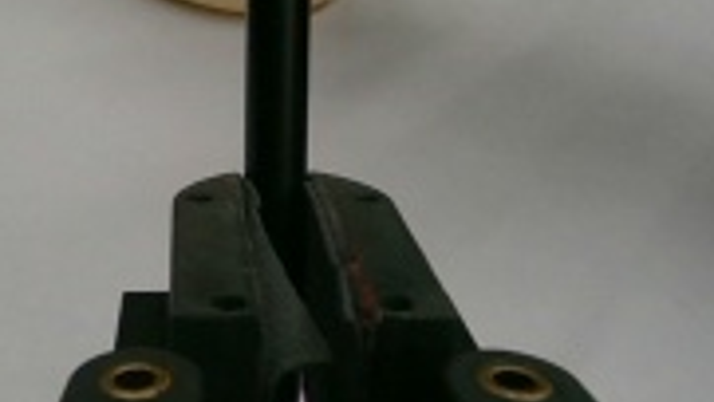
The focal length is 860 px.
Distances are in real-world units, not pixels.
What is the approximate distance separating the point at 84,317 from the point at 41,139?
0.069m

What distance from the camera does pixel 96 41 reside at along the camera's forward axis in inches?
11.25

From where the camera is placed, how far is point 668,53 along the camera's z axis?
0.397 m

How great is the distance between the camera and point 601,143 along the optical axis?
0.321 metres

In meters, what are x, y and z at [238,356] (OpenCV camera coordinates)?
(-0.010, 0.014, 0.075)

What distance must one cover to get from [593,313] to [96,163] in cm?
14.2

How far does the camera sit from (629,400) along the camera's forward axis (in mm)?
225

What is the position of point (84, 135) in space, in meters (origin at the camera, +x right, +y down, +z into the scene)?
(-0.080, -0.019, 0.243)

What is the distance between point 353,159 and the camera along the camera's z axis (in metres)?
0.271

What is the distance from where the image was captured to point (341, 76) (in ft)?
1.016

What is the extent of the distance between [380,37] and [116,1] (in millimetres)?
103

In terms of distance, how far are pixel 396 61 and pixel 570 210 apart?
88 millimetres

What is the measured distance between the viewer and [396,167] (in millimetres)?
275

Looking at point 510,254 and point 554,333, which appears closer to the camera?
point 554,333

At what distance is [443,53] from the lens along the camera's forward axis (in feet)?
1.129

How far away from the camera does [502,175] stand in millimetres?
288

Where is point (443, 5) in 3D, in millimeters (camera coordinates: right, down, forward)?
(35, -83, 379)

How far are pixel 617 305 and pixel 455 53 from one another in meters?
0.132

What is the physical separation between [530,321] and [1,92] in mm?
166
